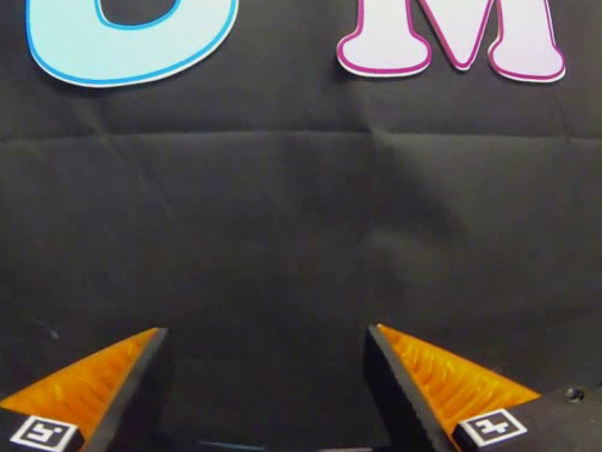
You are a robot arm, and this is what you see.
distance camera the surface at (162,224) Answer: 45.7 centimeters
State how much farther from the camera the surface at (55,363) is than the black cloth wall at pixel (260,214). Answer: 7.2 centimeters
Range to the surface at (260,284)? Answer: 49.8 centimeters
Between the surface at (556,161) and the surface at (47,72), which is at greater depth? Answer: The surface at (556,161)
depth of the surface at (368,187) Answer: 46.4 centimeters
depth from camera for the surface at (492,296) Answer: 55.0 centimeters
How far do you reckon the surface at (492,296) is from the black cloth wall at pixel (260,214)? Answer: 38.7 centimeters
